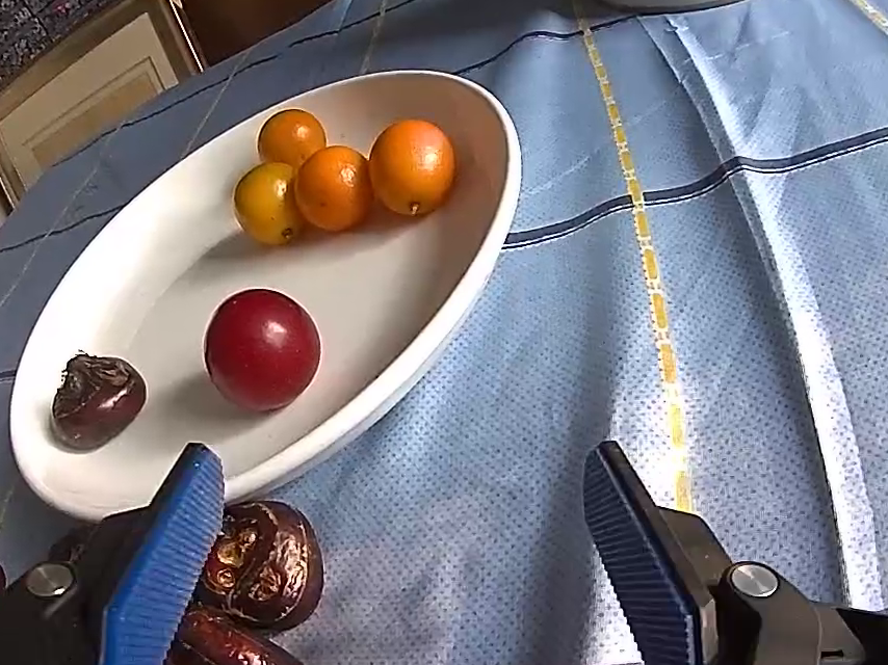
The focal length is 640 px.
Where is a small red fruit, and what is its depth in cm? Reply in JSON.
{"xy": [259, 337], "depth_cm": 20.7}
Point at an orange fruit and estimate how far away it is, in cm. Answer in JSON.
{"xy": [410, 154], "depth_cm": 25.4}
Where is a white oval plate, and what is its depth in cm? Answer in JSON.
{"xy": [387, 290], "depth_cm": 24.8}
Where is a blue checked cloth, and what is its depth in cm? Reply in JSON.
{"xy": [871, 248], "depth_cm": 16.6}
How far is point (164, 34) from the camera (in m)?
1.121
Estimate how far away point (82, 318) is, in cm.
31.6
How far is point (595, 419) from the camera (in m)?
0.175
